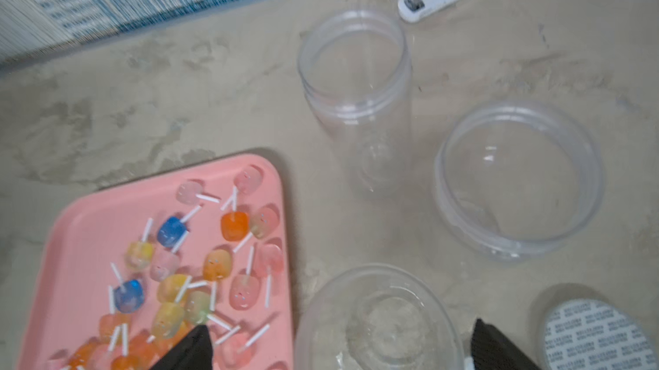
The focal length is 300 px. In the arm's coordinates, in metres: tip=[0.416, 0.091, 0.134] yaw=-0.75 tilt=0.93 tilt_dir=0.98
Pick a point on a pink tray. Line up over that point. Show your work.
Pink tray: pixel (101, 221)
Going straight down, the gripper lands at: (380, 340)
Error right in the picture: about -0.256 m
Error up in the picture: about 0.090 m
Picture right, in the arm's axes = (cos(yaw), sin(yaw)) = (cos(-0.75), sin(-0.75)) = (0.732, -0.682)
Picture up, in the arm's axes = (-sin(yaw), cos(yaw)) = (0.682, 0.732)
Move = error right * picture right + error up * picture up = -0.256 * (0.732, -0.682) + 0.090 * (0.682, 0.732) = (-0.126, 0.240) m
New position = tip + move = (0.416, 0.091) + (-0.126, 0.240) = (0.290, 0.331) m
Distance to move = sqrt((-0.126)^2 + 0.240^2) = 0.271 m
Lined up before moving (within 0.02 m)? 0.271 >= 0.02, so no
